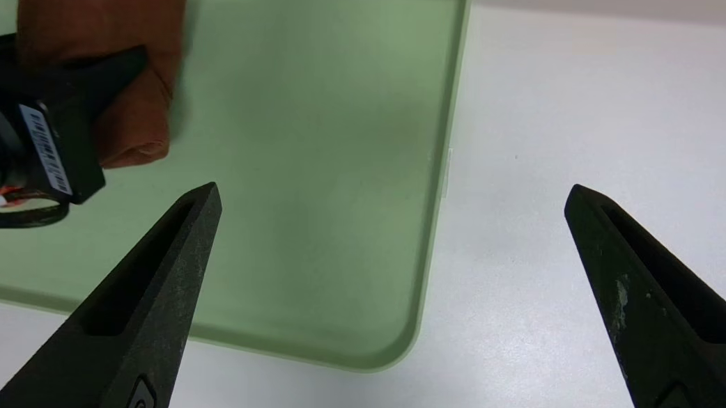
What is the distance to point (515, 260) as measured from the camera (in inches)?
10.73

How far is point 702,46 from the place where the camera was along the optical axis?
0.262m

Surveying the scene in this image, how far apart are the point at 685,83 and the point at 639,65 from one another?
0.027 m

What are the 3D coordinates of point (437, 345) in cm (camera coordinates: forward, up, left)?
(27.8, -8.8, -4.6)

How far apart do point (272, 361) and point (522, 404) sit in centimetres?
15.8

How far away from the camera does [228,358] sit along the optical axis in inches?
11.46

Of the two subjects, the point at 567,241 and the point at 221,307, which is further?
the point at 221,307

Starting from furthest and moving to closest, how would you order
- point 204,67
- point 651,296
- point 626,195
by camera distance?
point 204,67 → point 626,195 → point 651,296

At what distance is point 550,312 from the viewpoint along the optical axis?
0.271 m

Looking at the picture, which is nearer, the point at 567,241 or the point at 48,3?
the point at 48,3

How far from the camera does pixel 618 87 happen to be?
0.266 meters

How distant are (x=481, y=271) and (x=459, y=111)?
3.85 inches

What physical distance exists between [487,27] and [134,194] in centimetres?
24.7

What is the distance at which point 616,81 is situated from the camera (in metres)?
0.267

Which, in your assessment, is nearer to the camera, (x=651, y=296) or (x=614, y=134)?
(x=651, y=296)

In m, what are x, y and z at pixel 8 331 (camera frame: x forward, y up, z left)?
(0.307, -0.090, 0.250)

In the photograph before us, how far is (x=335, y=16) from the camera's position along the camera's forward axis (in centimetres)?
28.0

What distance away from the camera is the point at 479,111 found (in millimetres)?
274

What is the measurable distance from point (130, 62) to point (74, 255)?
150mm

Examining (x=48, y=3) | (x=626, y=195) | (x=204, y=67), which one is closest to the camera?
(x=48, y=3)

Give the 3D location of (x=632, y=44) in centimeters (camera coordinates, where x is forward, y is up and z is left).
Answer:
(26.6, 9.2, -15.5)

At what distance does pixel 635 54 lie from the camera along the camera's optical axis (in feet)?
0.871

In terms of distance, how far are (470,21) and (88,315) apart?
0.858 ft
